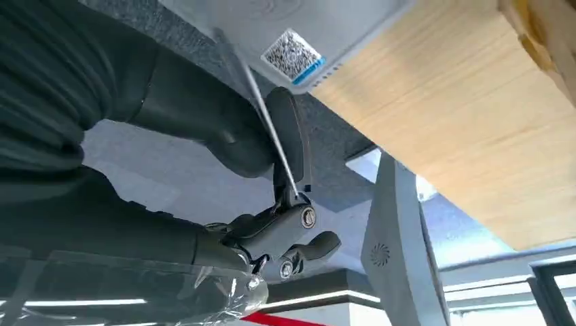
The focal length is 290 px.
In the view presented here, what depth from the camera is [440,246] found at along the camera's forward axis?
2524mm

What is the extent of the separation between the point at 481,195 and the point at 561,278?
3.309 m

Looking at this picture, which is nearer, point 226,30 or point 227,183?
point 226,30

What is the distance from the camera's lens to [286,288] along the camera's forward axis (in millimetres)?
3434

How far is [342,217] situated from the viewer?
2074mm

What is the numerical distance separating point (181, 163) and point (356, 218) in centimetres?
122.9

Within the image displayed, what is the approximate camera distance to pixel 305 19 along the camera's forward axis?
130 millimetres

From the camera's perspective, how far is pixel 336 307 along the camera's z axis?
2.837 meters

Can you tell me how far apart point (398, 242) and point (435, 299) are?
0.891 ft

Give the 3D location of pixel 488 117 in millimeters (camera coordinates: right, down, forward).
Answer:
(149, -35, 217)

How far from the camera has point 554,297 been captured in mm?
2556

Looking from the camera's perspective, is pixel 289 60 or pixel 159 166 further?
pixel 159 166

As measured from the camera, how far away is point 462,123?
0.223m

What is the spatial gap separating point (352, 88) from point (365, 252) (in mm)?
1141

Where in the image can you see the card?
(265, 115)

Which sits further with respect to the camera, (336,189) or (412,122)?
(336,189)

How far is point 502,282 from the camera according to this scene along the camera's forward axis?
2838 millimetres

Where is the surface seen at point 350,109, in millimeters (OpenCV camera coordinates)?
(45, -41, 215)
